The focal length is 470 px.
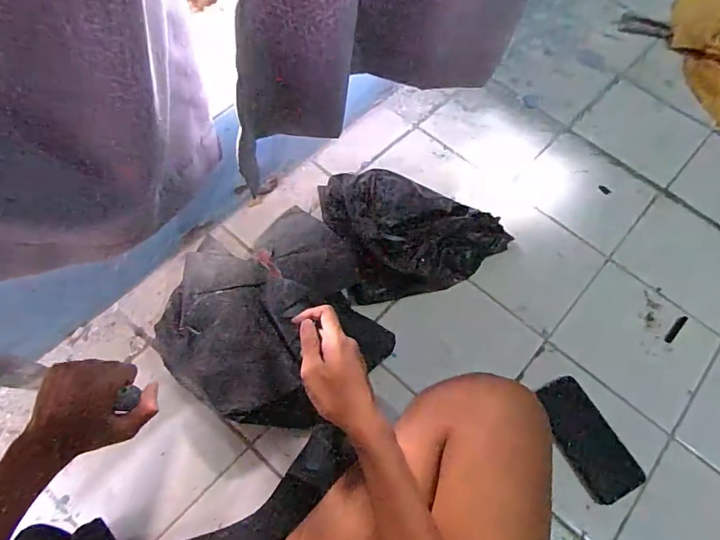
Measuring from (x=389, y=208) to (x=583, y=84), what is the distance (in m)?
0.571

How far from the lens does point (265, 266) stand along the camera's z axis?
662 mm

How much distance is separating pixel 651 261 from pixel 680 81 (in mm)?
467

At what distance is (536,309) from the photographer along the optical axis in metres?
0.742

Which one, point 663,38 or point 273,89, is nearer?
point 273,89

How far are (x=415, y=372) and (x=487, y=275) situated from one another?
0.660 ft

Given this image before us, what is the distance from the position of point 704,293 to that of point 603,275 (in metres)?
0.167

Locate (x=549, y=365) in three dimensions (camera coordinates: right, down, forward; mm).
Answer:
(274, 142, 699)

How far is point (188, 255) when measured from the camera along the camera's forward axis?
665 mm

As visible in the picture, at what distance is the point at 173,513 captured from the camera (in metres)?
0.523

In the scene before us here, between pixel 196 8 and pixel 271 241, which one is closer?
pixel 196 8

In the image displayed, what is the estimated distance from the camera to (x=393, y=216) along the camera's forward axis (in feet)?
2.376

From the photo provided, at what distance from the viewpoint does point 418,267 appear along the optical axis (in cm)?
72.0

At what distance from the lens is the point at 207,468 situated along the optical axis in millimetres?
552

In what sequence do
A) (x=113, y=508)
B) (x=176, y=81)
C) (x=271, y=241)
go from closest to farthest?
(x=176, y=81) → (x=113, y=508) → (x=271, y=241)

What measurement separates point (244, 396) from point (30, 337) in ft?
0.928

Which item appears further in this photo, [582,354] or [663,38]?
[663,38]

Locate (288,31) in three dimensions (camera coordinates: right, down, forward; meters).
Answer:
(-0.078, -0.250, 0.509)

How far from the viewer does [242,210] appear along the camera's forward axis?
0.766m

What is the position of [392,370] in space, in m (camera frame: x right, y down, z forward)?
(0.044, 0.142, 0.650)

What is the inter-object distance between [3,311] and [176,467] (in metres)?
0.272

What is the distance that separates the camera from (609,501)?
0.599m

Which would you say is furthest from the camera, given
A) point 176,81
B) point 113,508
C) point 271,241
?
point 271,241
